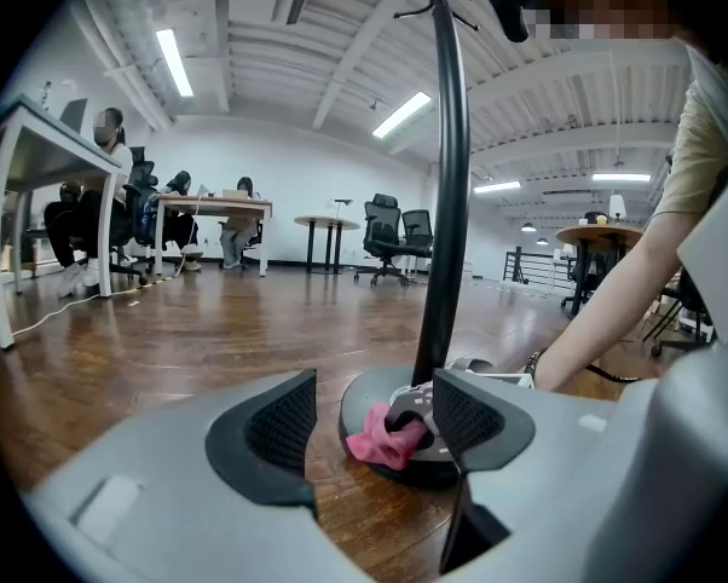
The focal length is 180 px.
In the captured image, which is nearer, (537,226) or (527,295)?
(527,295)

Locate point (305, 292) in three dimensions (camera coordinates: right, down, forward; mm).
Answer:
(-403, 5, 1232)

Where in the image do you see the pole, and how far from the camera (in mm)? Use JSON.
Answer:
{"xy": [444, 197], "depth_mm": 221}

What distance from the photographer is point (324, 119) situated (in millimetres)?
2546

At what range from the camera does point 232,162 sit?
7.182ft

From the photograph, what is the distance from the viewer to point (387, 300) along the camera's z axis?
3.917ft

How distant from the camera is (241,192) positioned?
1.644 m

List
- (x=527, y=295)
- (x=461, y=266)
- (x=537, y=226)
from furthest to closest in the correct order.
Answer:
1. (x=537, y=226)
2. (x=527, y=295)
3. (x=461, y=266)

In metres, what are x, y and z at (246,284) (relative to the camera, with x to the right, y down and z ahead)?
(-0.891, -0.045, 1.264)

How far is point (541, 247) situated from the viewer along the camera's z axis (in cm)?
473.9

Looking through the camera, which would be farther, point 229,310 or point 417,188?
point 417,188

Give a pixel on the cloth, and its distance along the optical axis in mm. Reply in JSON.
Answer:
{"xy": [375, 442], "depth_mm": 193}

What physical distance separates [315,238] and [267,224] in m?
1.573

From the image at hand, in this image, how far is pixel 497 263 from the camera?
555.4 centimetres

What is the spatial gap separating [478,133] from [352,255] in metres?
3.403

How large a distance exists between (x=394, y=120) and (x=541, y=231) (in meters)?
6.451

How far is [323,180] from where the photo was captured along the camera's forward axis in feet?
9.574

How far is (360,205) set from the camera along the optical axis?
3335mm

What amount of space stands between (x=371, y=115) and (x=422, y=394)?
391.6 cm
